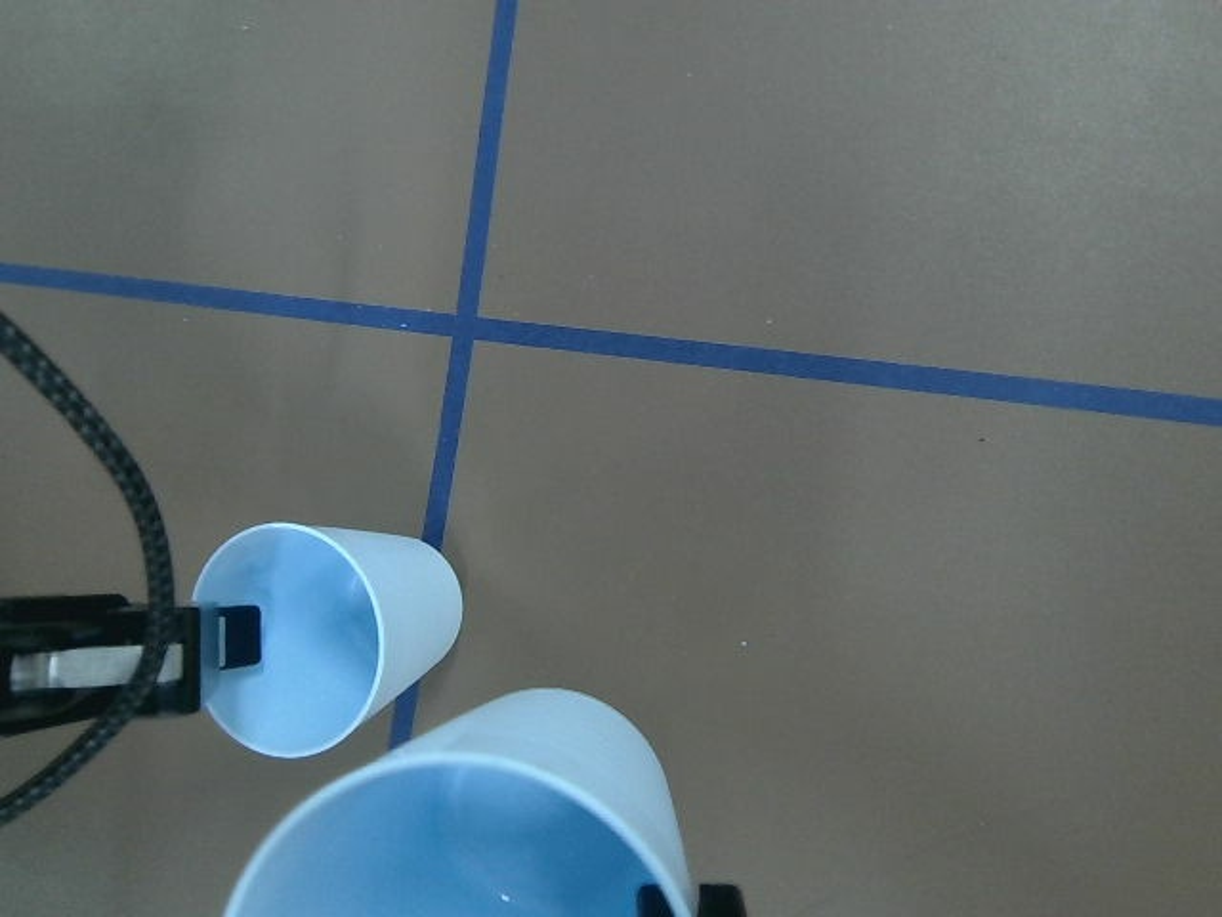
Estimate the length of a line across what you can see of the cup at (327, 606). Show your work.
Actual span ≈ 7.3 cm
Edge pixels: (327, 528), (327, 747)
Span in pixels = 747 - 528 = 219 px
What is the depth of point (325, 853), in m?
0.171
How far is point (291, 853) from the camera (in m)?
0.162
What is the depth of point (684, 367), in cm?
36.4
